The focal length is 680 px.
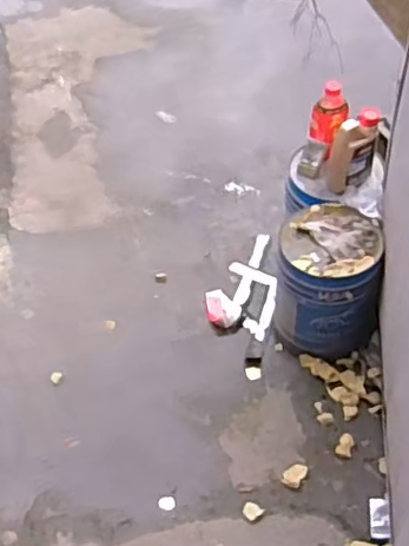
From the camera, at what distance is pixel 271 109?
2.64 meters

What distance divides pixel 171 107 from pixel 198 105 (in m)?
0.10

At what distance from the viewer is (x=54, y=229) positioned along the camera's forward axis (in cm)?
232.0

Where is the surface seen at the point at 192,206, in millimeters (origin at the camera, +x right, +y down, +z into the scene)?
(-41, -221, 2334)

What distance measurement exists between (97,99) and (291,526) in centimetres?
186.9

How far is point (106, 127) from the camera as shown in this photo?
8.603 ft

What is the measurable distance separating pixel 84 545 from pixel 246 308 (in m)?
0.84

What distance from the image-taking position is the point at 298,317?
1.81 metres

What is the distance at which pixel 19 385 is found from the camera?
1911 mm

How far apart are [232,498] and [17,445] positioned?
23.61 inches

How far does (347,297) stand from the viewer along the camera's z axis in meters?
1.72

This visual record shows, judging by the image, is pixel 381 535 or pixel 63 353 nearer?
pixel 381 535

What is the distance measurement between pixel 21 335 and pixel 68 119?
1.04 metres

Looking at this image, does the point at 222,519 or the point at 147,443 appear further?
the point at 147,443

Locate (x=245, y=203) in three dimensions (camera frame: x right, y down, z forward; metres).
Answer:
(0.140, -0.234, 2.343)

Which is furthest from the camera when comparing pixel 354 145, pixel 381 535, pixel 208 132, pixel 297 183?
pixel 208 132

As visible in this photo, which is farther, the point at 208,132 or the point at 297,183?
the point at 208,132

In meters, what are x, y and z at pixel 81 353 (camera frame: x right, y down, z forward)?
(-0.362, 0.237, 1.973)

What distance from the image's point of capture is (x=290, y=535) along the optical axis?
5.067 ft

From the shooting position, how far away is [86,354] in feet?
6.46

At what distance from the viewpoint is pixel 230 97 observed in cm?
264.6

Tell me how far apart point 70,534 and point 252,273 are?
0.97m

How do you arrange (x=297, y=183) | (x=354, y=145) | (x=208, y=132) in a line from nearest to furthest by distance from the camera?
(x=354, y=145), (x=297, y=183), (x=208, y=132)
